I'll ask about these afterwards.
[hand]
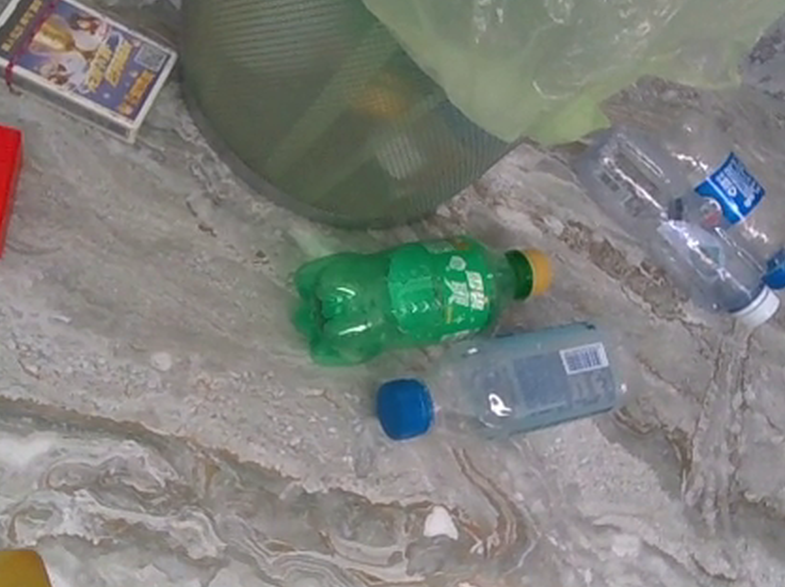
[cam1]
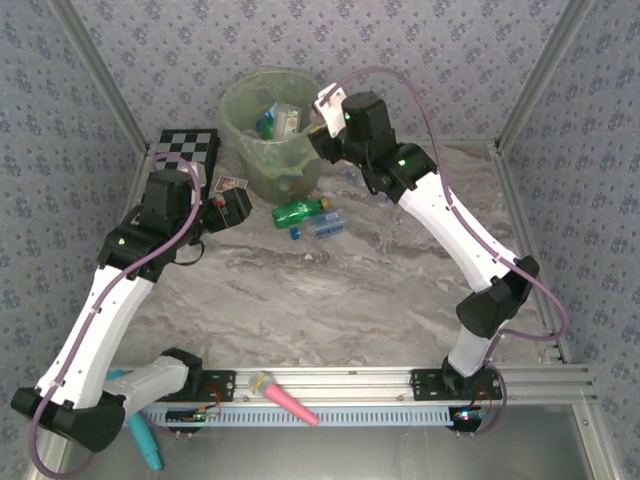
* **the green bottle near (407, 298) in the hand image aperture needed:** 2.2 inches.
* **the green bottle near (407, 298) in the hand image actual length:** 6.3 inches.
